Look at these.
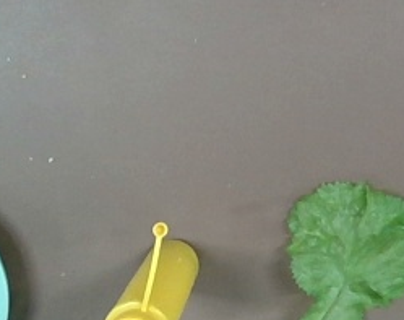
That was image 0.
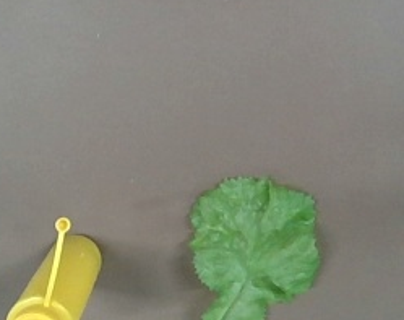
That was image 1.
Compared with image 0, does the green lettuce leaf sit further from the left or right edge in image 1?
right
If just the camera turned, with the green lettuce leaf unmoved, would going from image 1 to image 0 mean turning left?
yes
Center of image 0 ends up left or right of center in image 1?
left
